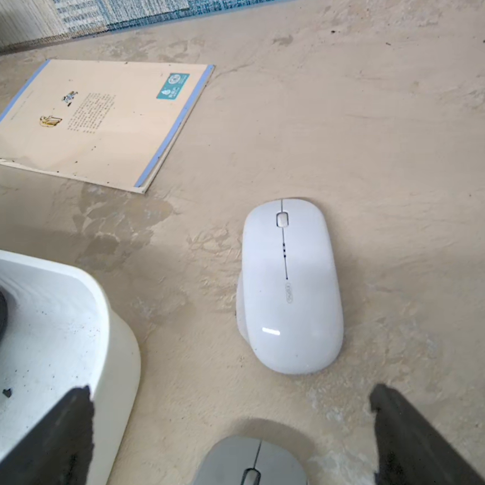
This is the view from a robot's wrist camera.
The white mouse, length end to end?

0.109 m.

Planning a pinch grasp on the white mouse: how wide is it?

0.062 m.

